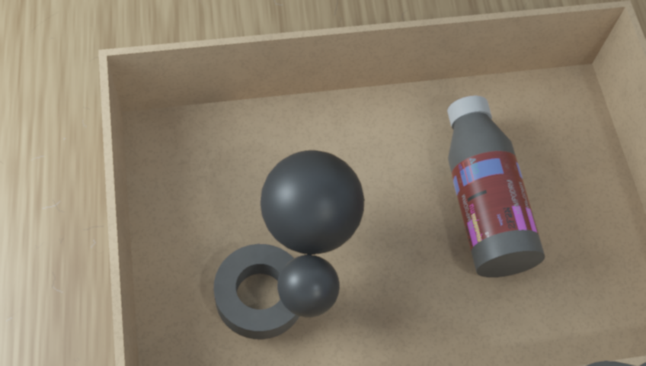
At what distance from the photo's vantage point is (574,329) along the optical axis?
1.936 feet

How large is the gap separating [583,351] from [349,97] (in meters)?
0.250

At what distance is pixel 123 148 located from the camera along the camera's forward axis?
24.67 inches

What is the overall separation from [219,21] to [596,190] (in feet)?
1.046

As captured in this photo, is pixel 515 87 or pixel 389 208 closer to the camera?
pixel 389 208

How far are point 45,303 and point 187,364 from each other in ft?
0.346

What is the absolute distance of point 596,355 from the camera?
1.912 ft

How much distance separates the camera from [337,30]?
23.74 inches

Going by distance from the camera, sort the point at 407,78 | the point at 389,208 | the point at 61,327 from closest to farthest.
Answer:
the point at 61,327 < the point at 389,208 < the point at 407,78

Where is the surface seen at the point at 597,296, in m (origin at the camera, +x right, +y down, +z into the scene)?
(0.191, 0.079, 0.602)

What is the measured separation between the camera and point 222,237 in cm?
60.5

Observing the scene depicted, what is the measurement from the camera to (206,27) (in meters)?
0.689

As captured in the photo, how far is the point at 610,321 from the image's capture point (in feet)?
1.950

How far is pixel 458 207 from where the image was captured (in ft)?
2.057

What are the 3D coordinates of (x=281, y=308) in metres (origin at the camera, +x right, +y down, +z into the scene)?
(-0.027, 0.082, 0.565)

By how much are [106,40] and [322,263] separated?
0.270m

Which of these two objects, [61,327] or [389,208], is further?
[389,208]

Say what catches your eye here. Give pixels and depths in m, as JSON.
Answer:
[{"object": "ball", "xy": [308, 286], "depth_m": 0.532}, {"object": "bottle", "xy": [491, 193], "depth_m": 0.582}]
